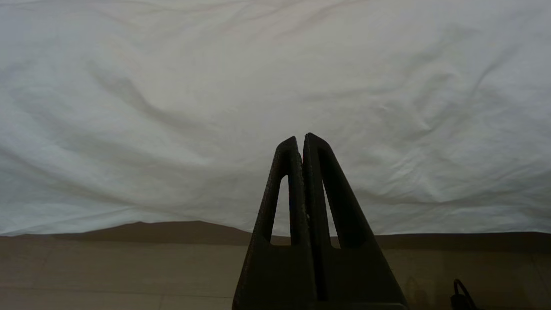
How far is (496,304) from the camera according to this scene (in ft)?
2.352

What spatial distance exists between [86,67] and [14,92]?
84 mm

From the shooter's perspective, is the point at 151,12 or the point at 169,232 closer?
the point at 151,12

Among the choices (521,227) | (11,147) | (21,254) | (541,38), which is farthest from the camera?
(21,254)

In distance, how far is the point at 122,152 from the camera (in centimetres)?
35.1

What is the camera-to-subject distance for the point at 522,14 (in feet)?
1.066

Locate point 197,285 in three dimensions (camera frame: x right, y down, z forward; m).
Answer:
(-0.180, 0.303, 0.750)

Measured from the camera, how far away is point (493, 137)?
327 mm

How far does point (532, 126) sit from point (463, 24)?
0.120 meters

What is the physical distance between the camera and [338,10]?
0.340 m

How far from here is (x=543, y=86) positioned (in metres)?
0.313

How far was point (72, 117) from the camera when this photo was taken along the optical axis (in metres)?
0.350

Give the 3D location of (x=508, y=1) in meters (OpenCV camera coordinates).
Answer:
(0.232, -0.152, 0.328)

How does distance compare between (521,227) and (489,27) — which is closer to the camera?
(489,27)

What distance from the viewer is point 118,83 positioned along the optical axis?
344mm

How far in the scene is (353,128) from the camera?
0.326 meters

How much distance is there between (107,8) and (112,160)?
0.181 metres

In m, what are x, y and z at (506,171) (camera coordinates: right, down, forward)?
(0.237, 0.017, 0.335)

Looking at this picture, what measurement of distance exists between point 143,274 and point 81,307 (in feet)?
0.489

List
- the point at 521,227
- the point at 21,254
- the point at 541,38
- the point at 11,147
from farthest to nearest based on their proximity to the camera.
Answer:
the point at 21,254 → the point at 521,227 → the point at 11,147 → the point at 541,38

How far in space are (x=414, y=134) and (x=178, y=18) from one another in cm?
29.2

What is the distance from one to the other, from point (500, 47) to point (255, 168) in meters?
0.267

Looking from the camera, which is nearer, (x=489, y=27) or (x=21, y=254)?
(x=489, y=27)
